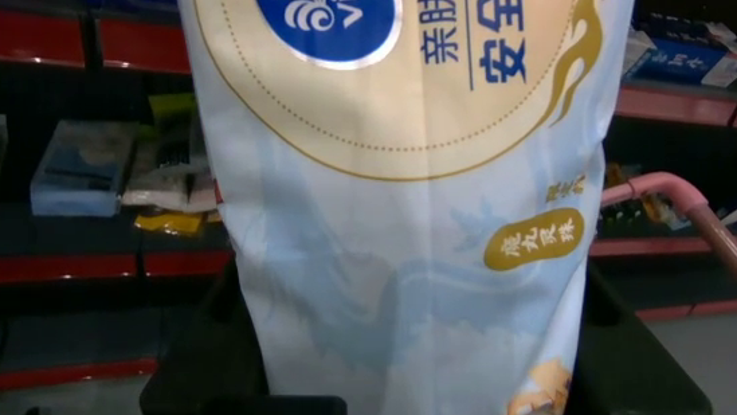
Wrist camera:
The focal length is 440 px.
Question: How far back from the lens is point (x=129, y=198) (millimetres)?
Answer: Roughly 709 millimetres.

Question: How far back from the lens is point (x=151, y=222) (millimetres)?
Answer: Roughly 727 millimetres.

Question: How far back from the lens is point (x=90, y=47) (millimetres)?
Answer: Roughly 399 millimetres.

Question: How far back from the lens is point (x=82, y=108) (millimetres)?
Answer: Roughly 781 millimetres.

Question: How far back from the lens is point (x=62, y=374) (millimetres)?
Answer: Roughly 957 millimetres.

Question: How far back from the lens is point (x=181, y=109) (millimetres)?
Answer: Roughly 802 millimetres.

